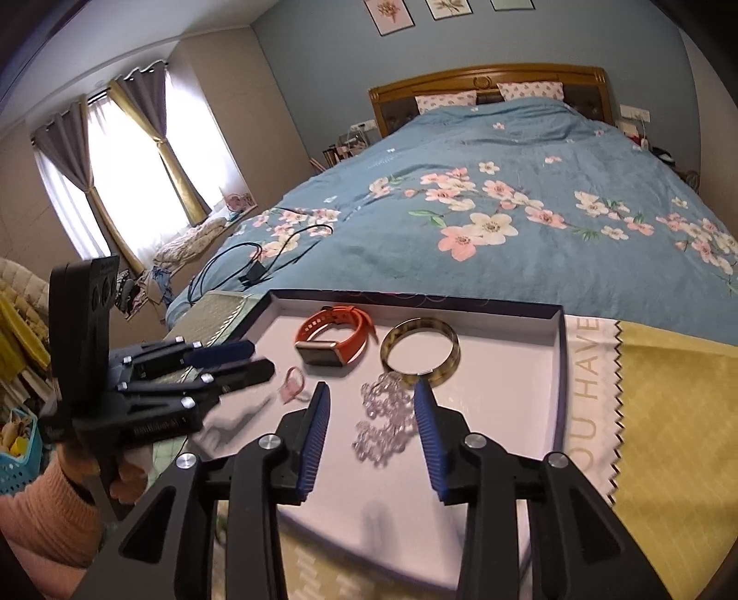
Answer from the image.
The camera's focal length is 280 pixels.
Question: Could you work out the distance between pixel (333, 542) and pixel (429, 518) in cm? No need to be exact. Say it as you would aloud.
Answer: Six centimetres.

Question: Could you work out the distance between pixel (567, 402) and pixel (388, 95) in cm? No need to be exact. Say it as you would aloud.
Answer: Two hundred thirty-eight centimetres.

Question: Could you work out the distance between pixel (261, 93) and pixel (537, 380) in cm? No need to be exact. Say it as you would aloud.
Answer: Three hundred one centimetres.

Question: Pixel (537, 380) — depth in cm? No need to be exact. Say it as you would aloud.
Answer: Seventeen centimetres.

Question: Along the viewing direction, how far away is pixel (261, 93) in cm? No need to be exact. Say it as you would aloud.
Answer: One hundred ninety centimetres.

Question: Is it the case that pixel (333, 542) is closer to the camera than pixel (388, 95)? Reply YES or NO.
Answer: YES.

